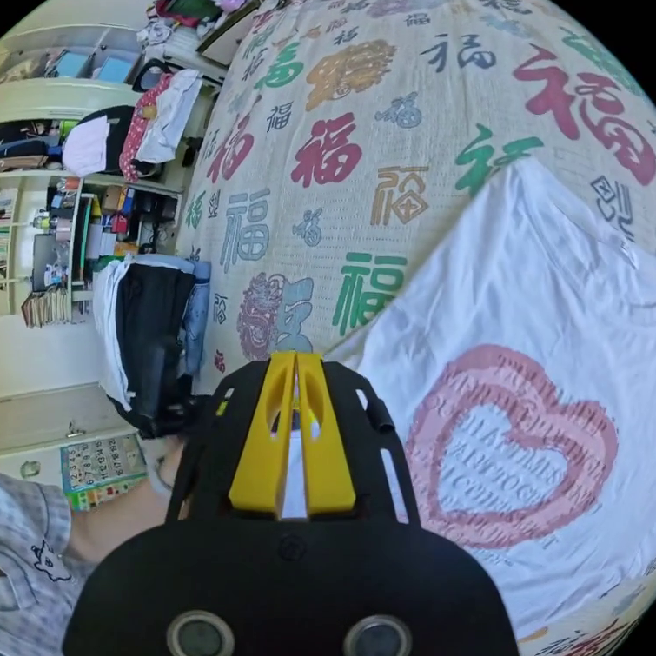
the depth at pixel (x=246, y=225)? Roughly is fine. about 16 inches
How far apart are pixel (x=429, y=272) and pixel (x=419, y=208) in real space, point to point? Roughly is fine. about 3 inches
Which sits in front relative to the camera, pixel (x=148, y=306) or pixel (x=420, y=381)? pixel (x=420, y=381)
